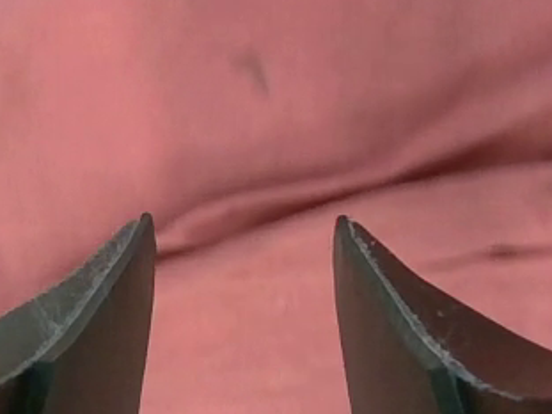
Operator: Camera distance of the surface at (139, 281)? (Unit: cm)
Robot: Somewhere near 12.8 cm.
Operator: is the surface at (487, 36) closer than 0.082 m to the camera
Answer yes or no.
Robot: no
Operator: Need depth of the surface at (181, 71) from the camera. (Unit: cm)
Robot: Around 22.5 cm.
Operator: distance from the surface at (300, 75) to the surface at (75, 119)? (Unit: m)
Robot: I get 0.083 m.
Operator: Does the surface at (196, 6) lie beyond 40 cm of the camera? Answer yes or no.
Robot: no
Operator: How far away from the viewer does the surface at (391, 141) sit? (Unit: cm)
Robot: Approximately 21.3 cm.
